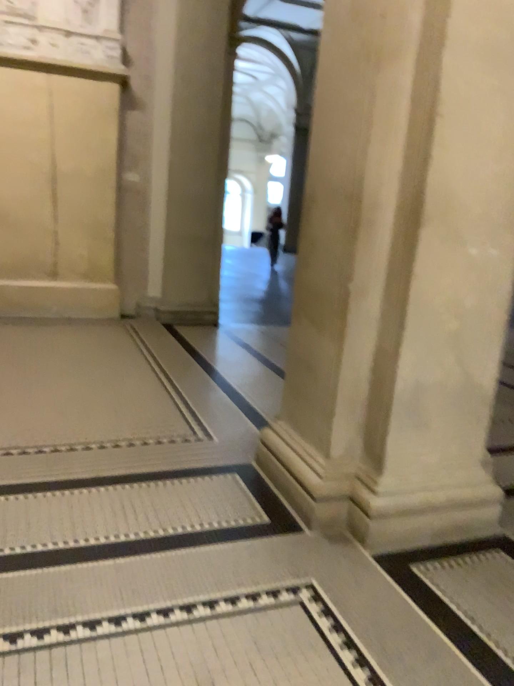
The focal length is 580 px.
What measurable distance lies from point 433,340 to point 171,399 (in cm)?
220

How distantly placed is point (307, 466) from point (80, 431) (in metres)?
1.51

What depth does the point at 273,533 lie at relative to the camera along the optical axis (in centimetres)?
252

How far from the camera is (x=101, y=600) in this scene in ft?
6.57

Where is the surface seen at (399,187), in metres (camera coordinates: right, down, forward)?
(0.58, -0.63, 2.38)

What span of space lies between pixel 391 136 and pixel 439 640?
6.17ft

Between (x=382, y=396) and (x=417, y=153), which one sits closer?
(x=417, y=153)

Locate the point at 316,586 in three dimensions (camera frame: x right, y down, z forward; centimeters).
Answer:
(22, 92, 217)

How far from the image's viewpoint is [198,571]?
2201 millimetres

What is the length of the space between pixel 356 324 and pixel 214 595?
1.22m

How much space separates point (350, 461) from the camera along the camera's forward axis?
104 inches

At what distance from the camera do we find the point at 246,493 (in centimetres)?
285

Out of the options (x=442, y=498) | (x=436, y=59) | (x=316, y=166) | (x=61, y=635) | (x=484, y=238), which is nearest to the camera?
(x=61, y=635)

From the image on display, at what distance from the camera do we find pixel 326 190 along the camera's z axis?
263cm

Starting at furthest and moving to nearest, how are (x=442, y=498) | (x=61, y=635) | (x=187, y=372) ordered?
(x=187, y=372), (x=442, y=498), (x=61, y=635)

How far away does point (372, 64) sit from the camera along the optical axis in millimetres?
2268

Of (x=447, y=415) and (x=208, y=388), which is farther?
(x=208, y=388)

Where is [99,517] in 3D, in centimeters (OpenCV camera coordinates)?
(-70, 77, 252)

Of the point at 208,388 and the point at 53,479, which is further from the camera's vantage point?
the point at 208,388

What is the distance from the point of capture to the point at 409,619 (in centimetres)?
205

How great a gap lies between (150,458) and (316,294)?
50.6 inches

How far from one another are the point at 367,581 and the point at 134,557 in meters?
0.91

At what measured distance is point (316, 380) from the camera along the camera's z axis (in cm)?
271
